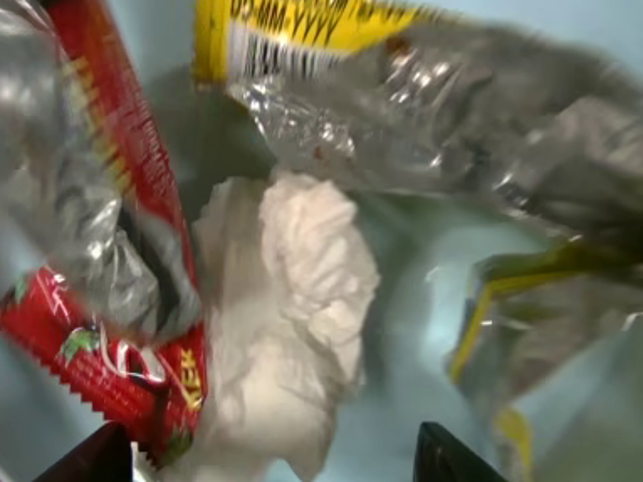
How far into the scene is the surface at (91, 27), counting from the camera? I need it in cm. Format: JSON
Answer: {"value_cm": 7.6}
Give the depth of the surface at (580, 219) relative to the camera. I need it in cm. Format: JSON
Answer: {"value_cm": 8.6}
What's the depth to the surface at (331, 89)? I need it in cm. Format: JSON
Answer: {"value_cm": 8.0}
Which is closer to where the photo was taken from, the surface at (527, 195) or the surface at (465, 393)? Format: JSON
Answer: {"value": "surface at (527, 195)"}
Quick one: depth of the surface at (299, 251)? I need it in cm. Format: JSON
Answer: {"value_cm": 9.2}
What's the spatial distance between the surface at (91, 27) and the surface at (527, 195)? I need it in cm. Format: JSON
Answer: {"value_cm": 6.9}
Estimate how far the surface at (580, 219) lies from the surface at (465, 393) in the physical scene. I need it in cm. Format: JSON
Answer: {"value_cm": 5.5}
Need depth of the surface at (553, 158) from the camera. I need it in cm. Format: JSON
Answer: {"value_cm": 8.1}
